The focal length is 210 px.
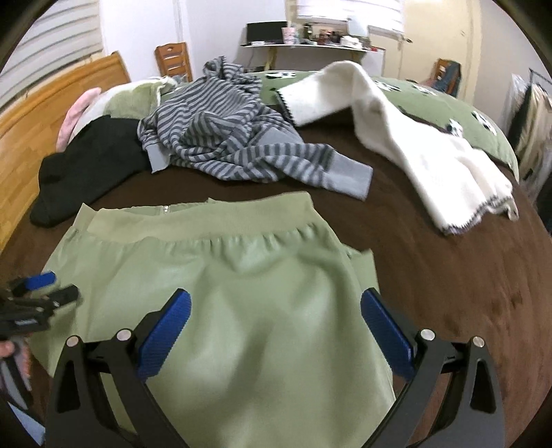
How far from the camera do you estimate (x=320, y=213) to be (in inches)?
12.47

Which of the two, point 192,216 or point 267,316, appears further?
point 192,216

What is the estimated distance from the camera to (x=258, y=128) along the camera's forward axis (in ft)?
1.29

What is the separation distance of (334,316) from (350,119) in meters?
0.51

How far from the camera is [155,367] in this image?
0.06 m

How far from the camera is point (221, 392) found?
0.16 metres

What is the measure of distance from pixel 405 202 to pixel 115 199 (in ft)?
1.99

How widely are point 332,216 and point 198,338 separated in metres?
0.25

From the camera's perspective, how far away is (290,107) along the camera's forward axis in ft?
1.58

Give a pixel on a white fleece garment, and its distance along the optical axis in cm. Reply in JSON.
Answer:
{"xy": [424, 148], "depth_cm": 35.9}

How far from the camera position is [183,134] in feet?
1.31

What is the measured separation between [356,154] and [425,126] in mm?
243

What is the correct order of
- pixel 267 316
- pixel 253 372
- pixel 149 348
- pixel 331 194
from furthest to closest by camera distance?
pixel 331 194, pixel 267 316, pixel 253 372, pixel 149 348

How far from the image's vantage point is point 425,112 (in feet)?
1.44

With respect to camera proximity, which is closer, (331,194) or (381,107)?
(331,194)

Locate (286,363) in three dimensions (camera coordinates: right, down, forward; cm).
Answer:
(1.1, 12.8, 17.6)

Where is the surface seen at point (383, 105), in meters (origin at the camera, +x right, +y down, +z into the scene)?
(0.247, -0.285, 0.374)

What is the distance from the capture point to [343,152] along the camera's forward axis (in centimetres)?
43.6
